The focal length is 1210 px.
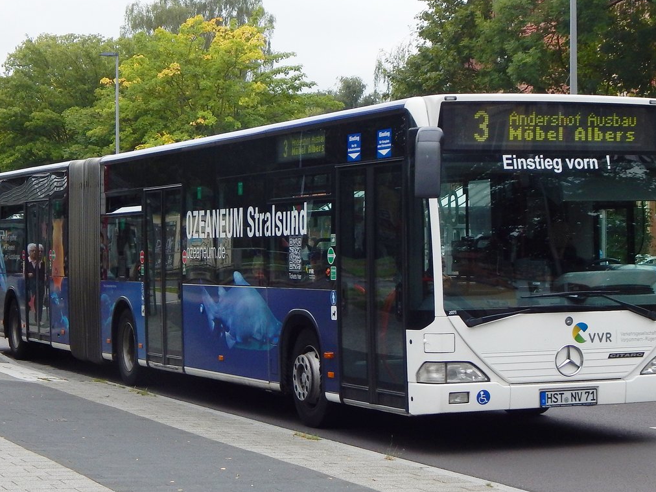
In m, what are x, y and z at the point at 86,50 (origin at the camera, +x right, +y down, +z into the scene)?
(-13.37, -10.81, 67.08)

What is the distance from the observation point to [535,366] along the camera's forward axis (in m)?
10.4

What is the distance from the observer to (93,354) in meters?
17.9

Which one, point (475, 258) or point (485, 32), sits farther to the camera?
point (485, 32)

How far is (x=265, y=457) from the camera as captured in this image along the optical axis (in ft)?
31.2

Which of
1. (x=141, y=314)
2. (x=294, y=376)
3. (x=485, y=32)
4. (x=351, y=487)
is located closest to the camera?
(x=351, y=487)

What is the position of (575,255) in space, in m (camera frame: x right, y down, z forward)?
(2.13, 0.08, 10.43)

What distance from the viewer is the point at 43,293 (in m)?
19.7

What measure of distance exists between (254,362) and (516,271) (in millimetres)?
3873

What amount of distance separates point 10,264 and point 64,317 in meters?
2.91

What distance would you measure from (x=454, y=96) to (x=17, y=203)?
40.9 ft

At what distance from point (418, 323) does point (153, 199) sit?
6.62 m

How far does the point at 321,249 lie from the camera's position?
38.2 ft

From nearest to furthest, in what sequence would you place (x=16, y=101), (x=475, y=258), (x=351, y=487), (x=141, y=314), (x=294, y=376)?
(x=351, y=487)
(x=475, y=258)
(x=294, y=376)
(x=141, y=314)
(x=16, y=101)

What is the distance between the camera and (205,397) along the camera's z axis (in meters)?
15.5

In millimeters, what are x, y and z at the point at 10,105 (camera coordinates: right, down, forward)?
(-17594, -7748, 67017)

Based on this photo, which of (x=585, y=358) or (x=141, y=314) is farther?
(x=141, y=314)

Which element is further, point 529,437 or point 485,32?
point 485,32

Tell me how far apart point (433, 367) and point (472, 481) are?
1.44 metres

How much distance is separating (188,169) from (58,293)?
17.4ft

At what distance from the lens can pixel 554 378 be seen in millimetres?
10397

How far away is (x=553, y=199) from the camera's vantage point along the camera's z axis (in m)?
10.5

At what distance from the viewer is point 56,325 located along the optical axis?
19.1 m
